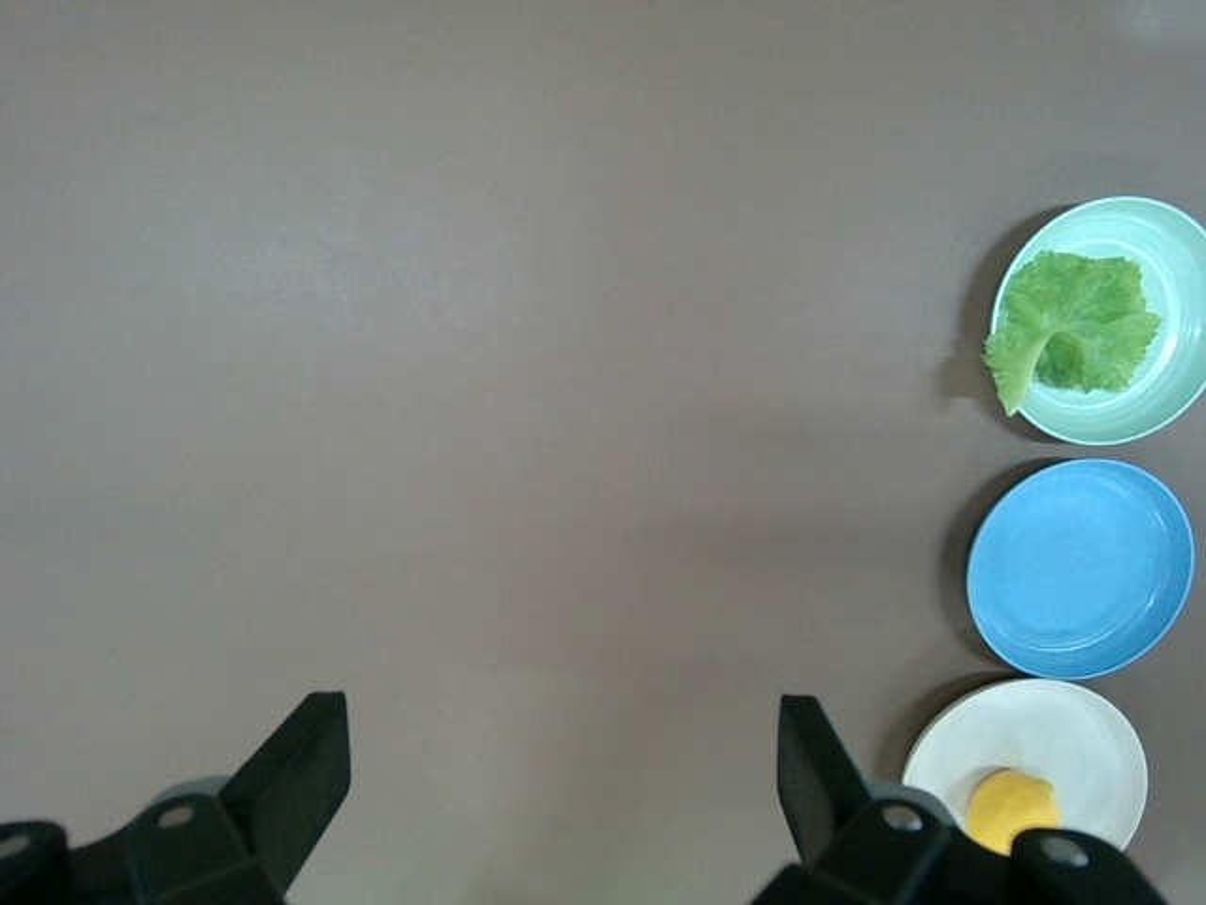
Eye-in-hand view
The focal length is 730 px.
The blue plate seen at (1082,557) measures 0.200 m across.
